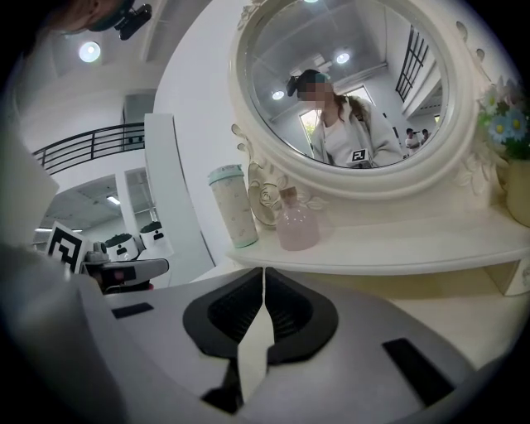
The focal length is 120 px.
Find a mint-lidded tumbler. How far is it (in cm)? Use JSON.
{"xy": [229, 206], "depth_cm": 26.5}
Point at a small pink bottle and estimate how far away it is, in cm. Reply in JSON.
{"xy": [296, 225], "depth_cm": 20.1}
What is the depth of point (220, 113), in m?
0.39
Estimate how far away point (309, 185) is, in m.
0.23
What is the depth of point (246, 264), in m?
0.25
